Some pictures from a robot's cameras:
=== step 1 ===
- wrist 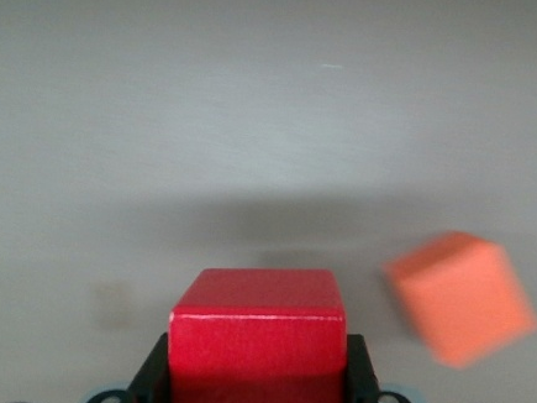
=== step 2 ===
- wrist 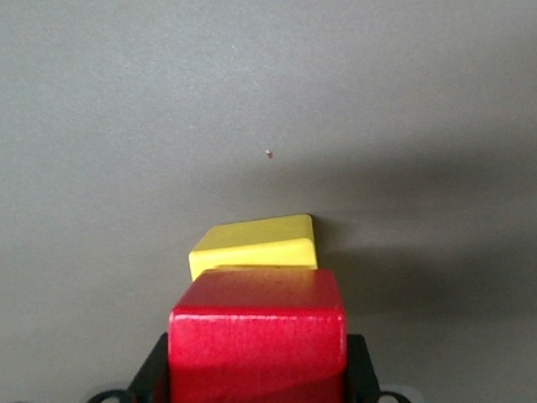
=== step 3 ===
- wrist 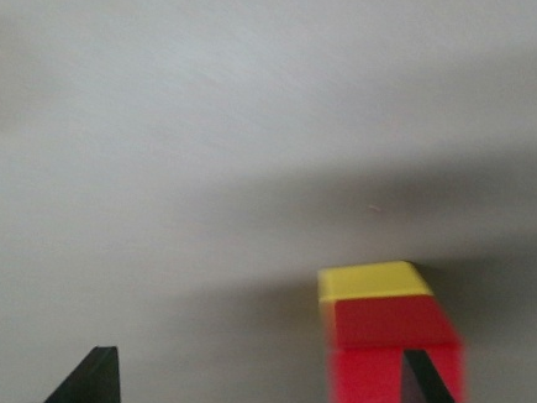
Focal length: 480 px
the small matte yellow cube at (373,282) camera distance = 24.9 cm
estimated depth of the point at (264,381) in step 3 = 29.0 cm
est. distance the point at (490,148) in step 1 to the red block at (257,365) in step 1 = 21.4 cm
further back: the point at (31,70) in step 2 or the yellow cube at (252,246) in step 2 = The point at (31,70) in step 2
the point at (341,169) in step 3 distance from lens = 26.5 cm
